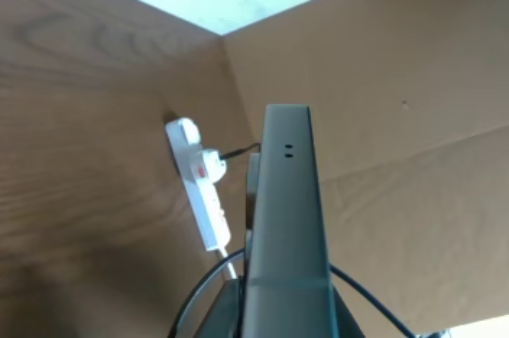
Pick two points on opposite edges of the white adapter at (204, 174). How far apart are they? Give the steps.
Actual span ~ 20.0 cm
Edge pixels: (186, 119), (227, 241)
Span in pixels = sqrt((227 - 186)**2 + (241 - 119)**2) = 129 px
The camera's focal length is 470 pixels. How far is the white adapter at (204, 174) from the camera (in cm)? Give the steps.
Depth = focal length * actual span / span in pixels = 470 * 20.0 / 129 = 72.9 cm
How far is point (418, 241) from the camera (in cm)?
104.8
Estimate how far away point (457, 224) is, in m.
1.032
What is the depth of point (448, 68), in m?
1.016
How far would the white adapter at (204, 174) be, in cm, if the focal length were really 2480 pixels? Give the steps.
Depth = focal length * actual span / span in pixels = 2480 * 20.0 / 129 = 384.5 cm
